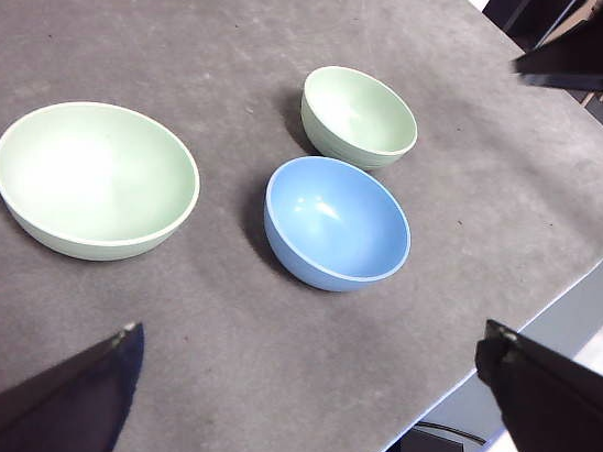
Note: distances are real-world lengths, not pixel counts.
| Distance (the point at [69, 381], the point at [593, 177]) | 34.1in |
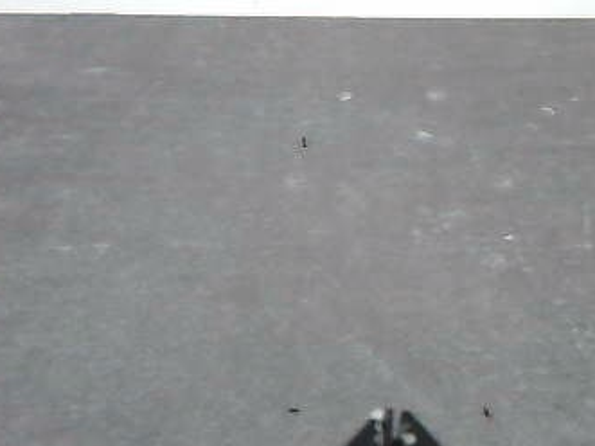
| Distance (the point at [304, 205], the point at [392, 261]) | 2.8in |
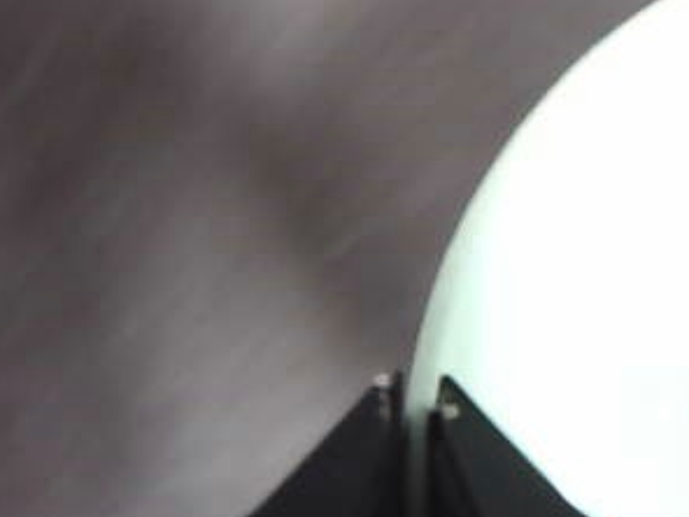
| Distance (the point at [159, 131], the point at [94, 255]) | 1.3in |
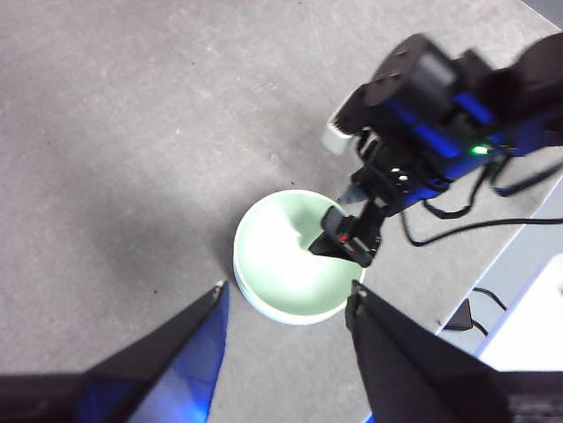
| Distance (the point at [45, 388], the point at [134, 107]) | 22.1in |
